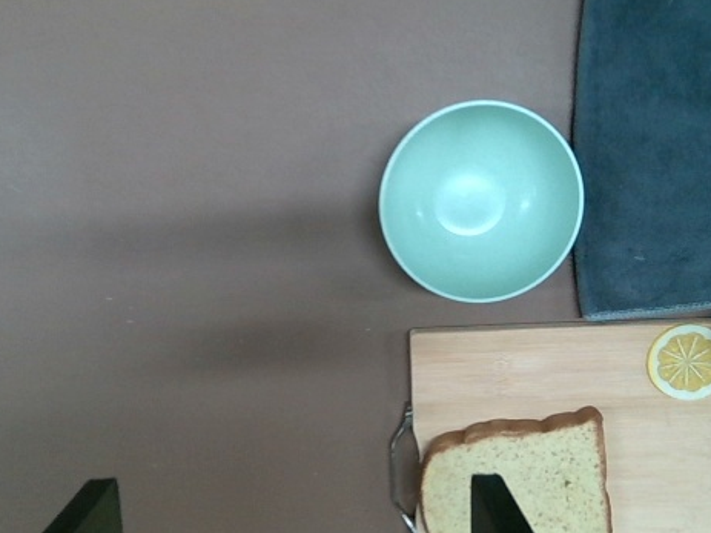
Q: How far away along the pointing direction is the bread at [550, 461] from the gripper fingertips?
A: 26.7 cm.
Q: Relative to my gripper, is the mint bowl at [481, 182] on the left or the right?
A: Right.
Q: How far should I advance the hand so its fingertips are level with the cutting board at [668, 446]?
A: 27.5 cm.
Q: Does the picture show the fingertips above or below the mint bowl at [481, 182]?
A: Below.
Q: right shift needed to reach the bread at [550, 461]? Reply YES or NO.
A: YES.
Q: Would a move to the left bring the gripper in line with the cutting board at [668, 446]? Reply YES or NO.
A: NO.
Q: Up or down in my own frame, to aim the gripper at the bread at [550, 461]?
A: Down.
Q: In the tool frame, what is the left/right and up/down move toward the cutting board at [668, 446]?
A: Right by 26.8 cm, then down by 11.0 cm.
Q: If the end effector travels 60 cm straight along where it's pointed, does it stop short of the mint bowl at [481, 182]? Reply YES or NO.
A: NO.
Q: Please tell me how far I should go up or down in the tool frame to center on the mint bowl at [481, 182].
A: Up by 9.0 cm.
